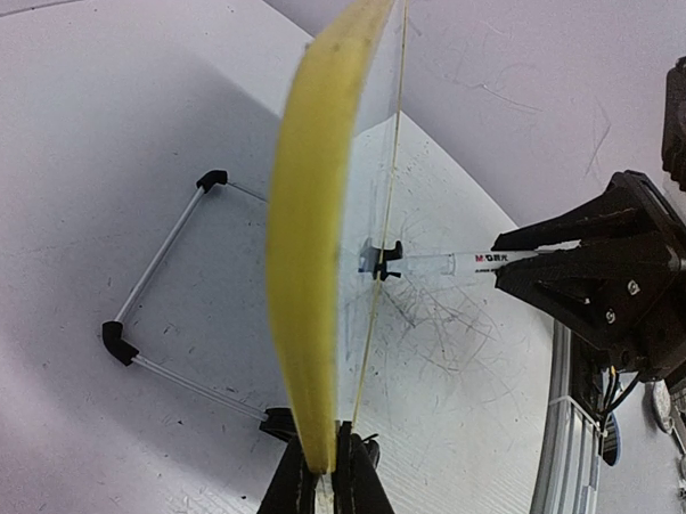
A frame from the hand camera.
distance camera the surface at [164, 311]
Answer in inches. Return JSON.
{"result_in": 8.2}
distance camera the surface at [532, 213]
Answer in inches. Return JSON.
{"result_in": 22.9}
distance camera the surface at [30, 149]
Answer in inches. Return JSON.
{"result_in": 7.9}
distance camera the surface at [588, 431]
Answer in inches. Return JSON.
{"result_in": 14.4}
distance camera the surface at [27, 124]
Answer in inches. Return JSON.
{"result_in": 8.2}
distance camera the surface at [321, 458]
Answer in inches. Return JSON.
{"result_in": 2.6}
